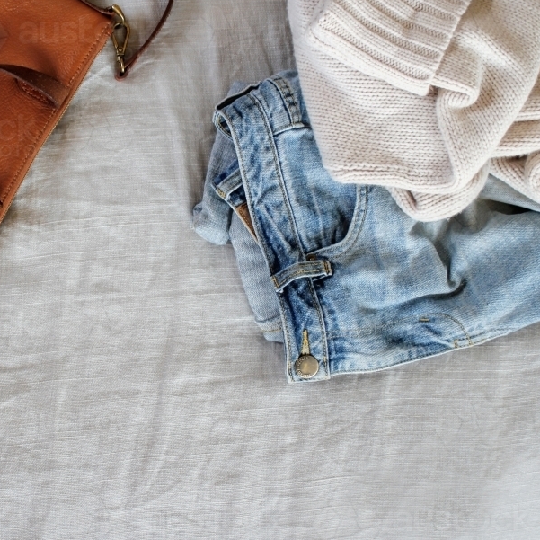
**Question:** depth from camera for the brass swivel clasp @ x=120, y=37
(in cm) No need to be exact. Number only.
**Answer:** 65

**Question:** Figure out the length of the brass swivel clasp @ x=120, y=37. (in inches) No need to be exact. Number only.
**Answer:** 2

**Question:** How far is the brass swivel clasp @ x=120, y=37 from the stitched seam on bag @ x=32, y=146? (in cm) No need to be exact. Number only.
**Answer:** 13

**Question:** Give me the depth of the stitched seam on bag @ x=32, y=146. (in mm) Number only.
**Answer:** 618

